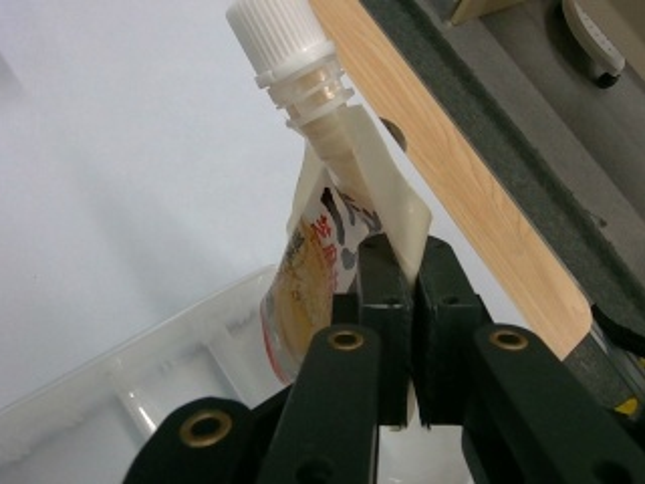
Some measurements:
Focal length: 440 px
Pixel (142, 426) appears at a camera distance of 9.7 inches.
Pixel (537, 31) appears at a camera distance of 60.2 inches.
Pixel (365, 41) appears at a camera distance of 17.0 inches.
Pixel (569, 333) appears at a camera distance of 14.4 inches.
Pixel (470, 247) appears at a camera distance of 13.7 inches.
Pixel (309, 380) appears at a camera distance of 2.4 inches.
